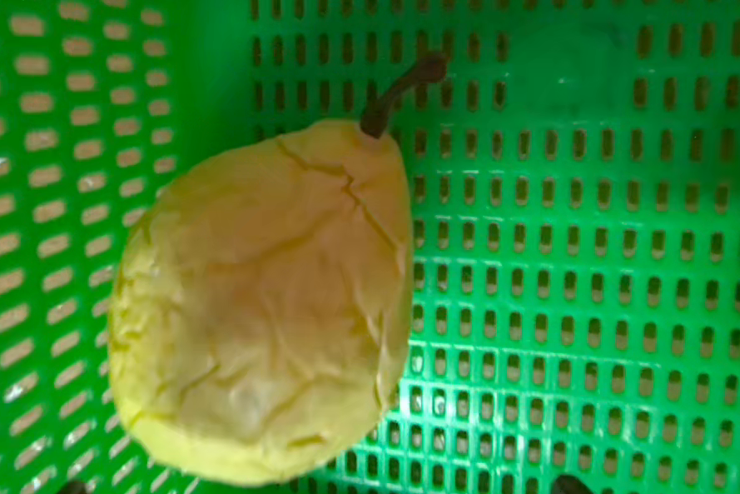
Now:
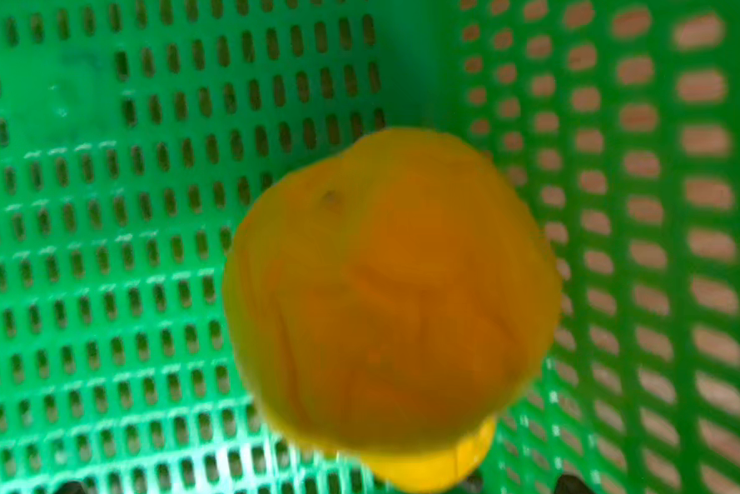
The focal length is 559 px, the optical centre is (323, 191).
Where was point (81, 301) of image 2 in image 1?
[541, 275]
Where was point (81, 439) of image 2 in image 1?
[504, 398]
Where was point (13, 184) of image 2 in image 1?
[499, 148]
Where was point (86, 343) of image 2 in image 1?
[536, 315]
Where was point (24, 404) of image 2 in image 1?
[458, 352]
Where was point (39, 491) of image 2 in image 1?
[453, 431]
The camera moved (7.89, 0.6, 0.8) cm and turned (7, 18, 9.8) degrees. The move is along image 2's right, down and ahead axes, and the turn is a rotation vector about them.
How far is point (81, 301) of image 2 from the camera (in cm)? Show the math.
Match in image 1: (541, 275)
Lens distortion: small
Corrected for the turn = (541, 275) rotated by (-7, -18, -9.8) degrees = (374, 316)
Disparity in x = 374 - 81 = 293 px
Pixels from centre = 374 - 323 = 51 px
Depth = (focal length · move right - pixels from centre · move ahead) / disparity = (559 · 7.89 - 51 · 0.8) / 293 = (4410.51 - 40.8) / 293 = 4369.71 / 293 = 14.9 cm
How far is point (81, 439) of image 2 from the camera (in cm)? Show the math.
Match in image 1: (504, 398)
Lens distortion: small, but non-square pixels can throw off triangulation
Depth ≈ 15.5 cm
